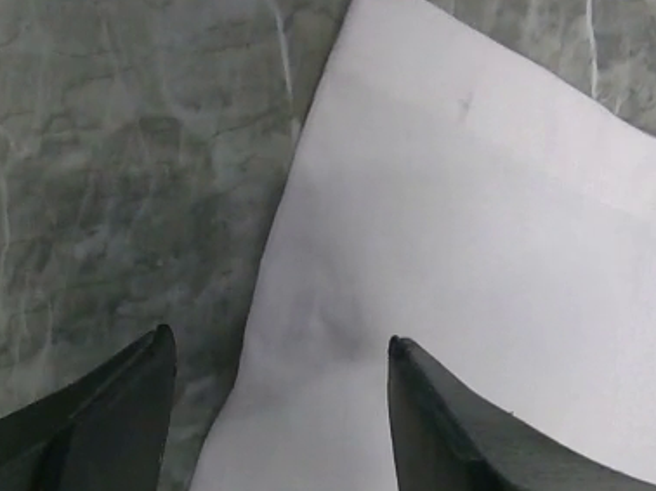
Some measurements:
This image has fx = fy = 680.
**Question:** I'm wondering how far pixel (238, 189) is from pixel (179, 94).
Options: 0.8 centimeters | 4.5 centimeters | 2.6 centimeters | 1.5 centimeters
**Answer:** 2.6 centimeters

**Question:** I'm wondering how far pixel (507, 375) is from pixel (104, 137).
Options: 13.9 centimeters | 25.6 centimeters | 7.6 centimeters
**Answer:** 13.9 centimeters

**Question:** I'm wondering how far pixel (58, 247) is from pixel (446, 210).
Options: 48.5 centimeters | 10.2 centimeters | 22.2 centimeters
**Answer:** 10.2 centimeters

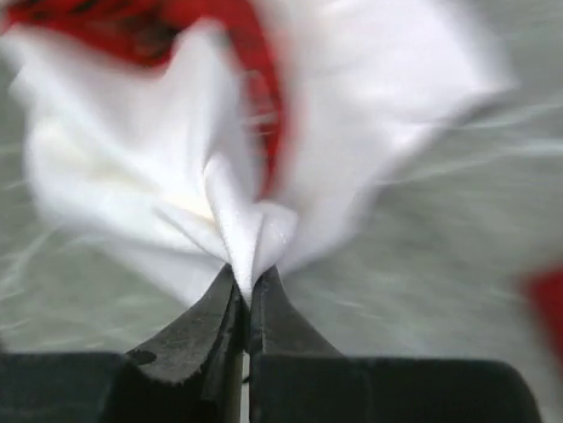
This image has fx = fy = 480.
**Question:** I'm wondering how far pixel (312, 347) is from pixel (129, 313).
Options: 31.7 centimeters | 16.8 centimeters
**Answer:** 31.7 centimeters

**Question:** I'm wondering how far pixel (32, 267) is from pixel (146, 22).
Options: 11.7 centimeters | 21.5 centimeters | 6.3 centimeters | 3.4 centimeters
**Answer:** 21.5 centimeters

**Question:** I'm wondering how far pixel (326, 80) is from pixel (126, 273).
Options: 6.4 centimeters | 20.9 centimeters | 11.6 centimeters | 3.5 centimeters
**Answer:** 20.9 centimeters

